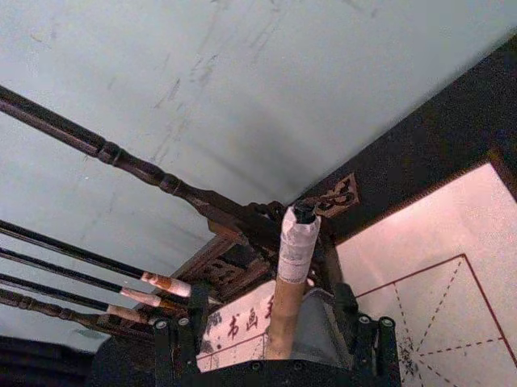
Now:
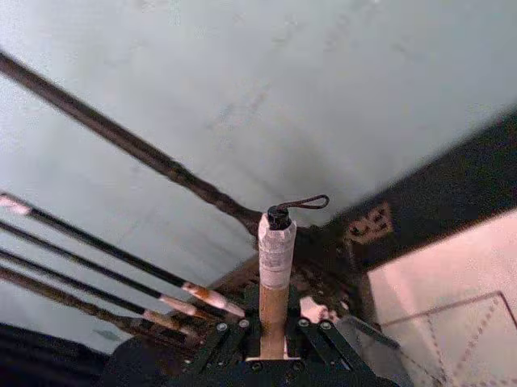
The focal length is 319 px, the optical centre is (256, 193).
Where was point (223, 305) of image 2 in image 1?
[188, 293]
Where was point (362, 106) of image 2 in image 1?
[317, 72]
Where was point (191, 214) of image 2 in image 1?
[153, 201]
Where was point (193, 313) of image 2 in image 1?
[158, 304]
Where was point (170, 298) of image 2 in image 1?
[131, 291]
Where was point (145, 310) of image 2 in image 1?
[108, 305]
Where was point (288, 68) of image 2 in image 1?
[233, 33]
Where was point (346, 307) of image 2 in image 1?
[313, 284]
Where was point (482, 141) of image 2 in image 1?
[442, 101]
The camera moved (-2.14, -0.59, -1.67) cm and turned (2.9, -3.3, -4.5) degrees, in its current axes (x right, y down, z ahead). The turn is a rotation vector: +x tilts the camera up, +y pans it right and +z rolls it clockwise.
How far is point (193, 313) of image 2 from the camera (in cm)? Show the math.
Same point in image 1: (158, 304)
Lens distortion: small
With the camera's turn undone = (158, 304) rotated by (-2.9, 3.3, 4.5) degrees = (167, 313)
Shift in x = 167 - 193 = -26 px
Pixels from centre = 167 - 256 = -89 px
Depth = (focal length * move right - pixels from centre * move ahead) / shift = (319 * (-2.14) - (-89) * (-1.67)) / (-26) = (-682.66 - 148.63) / (-26) = -831.29 / (-26) = 32.0 cm
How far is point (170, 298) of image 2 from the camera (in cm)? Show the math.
Same point in image 1: (131, 291)
Lens distortion: small
With the camera's turn undone = (131, 291) rotated by (-2.9, 3.3, 4.5) degrees = (142, 297)
Shift in x = 142 - 170 = -28 px
Pixels from centre = 142 - 256 = -114 px
Depth = (focal length * move right - pixels from centre * move ahead) / shift = (319 * (-2.14) - (-114) * (-1.67)) / (-28) = (-682.66 - 190.38) / (-28) = -873.04 / (-28) = 31.2 cm
